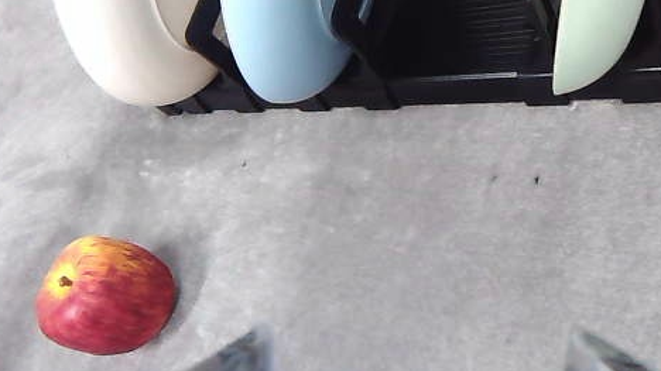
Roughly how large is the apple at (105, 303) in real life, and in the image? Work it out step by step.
Physical size ≈ 7.1 cm
Edges: (85, 353), (131, 242)
Size in the image = sqrt((131 - 85)^2 + (353 - 242)^2) = 120 px
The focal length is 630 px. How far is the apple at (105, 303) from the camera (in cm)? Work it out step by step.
Distance = focal length * physical size / size in the image = 630 * 7.1 / 120 = 37.3 cm
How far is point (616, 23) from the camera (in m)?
0.232
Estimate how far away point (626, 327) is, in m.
0.280
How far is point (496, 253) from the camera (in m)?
0.324
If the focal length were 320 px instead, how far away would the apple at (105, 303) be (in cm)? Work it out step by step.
Distance = focal length * physical size / size in the image = 320 * 7.1 / 120 = 18.9 cm
